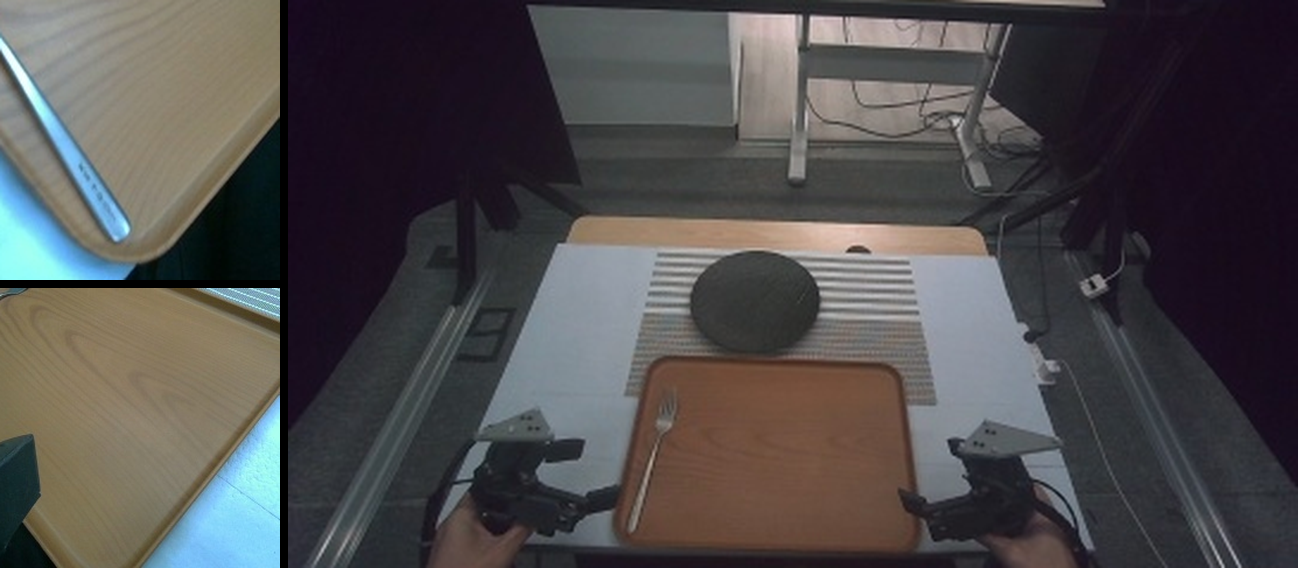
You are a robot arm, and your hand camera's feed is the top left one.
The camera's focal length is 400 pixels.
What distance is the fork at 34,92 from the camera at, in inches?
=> approx. 7.2 in
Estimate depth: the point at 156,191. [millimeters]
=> approx. 197 mm
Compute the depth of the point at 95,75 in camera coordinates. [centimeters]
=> approx. 20.3 cm
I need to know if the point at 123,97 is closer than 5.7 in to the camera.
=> no
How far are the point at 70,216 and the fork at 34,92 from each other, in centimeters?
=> approx. 6.0 cm
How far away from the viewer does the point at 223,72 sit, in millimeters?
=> approx. 246 mm
